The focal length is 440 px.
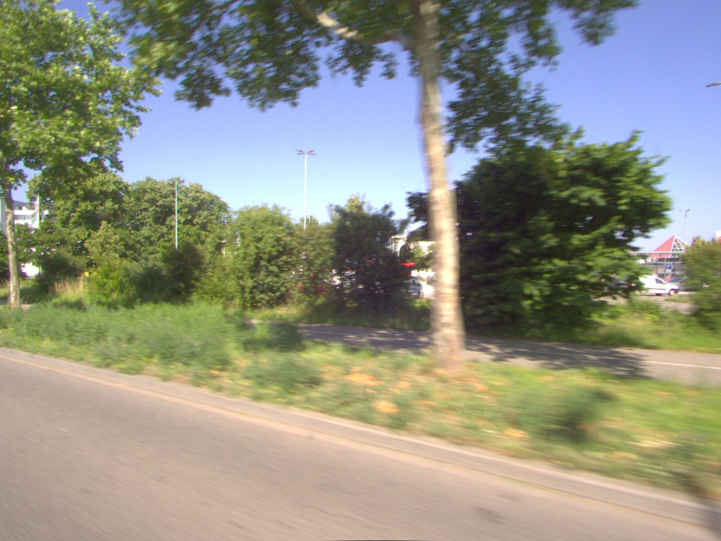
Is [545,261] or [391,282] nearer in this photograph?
[545,261]

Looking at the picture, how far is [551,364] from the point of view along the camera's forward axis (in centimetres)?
768

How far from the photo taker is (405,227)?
631 inches

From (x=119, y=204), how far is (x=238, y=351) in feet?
267

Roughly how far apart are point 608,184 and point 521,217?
7.79ft

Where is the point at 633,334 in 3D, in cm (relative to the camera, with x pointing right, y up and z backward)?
(673, -152, -1064)

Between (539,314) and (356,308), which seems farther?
(356,308)

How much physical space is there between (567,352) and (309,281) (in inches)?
378

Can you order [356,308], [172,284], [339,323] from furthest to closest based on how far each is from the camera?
[172,284], [356,308], [339,323]

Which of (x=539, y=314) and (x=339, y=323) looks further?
(x=339, y=323)

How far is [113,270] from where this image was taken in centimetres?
2633

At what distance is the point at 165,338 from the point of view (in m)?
7.28

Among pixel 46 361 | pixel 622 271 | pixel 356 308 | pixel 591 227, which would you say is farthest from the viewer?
pixel 356 308

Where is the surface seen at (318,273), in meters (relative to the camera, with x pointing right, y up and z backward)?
(-1.63, -0.11, -17.32)

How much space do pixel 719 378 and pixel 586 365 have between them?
185cm

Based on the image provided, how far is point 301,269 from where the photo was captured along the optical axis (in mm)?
17354

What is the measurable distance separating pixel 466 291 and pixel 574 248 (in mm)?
2880

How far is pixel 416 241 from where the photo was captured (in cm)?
1603

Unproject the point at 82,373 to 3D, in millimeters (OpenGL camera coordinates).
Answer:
(-4449, -1590, -7222)

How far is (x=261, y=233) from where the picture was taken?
55.4ft

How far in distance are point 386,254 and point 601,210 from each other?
633cm

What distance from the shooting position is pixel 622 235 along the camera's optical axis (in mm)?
11958

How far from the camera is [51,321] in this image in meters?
9.91
